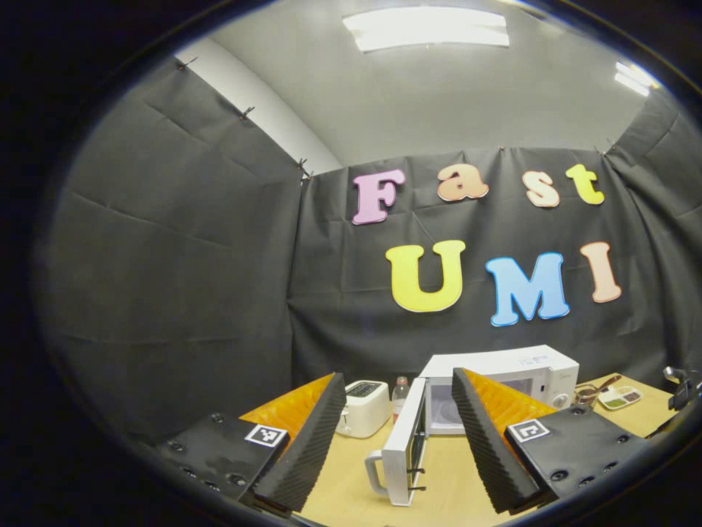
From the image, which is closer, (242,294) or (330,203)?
(242,294)

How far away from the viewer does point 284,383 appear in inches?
37.54

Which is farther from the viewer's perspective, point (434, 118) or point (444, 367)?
point (434, 118)

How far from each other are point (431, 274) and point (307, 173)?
3.908ft

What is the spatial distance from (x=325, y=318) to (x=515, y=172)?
1.31m

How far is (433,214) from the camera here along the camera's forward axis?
1.05 meters

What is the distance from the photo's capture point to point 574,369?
0.32 metres

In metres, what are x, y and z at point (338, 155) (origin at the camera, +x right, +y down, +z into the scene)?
(-0.240, -1.671, 2.911)

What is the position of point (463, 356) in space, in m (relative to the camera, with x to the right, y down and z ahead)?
(0.374, 0.372, 0.681)

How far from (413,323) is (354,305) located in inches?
11.04

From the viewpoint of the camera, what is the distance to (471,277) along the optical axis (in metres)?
0.89

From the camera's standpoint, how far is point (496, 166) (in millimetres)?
986

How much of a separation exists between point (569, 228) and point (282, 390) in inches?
64.69

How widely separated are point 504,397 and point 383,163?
1.45 m

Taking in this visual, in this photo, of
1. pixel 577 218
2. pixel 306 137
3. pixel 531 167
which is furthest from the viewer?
pixel 306 137

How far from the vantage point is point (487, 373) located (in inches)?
18.27

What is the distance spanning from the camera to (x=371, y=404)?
59.8 cm

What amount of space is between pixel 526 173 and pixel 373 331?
121.5 cm

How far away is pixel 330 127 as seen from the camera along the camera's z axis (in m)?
2.42

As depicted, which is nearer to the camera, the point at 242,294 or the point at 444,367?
the point at 444,367

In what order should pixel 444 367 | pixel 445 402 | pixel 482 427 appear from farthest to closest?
pixel 444 367 → pixel 445 402 → pixel 482 427

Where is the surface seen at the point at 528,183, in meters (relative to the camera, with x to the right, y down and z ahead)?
(0.886, -0.487, 0.880)

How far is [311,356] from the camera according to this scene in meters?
1.04
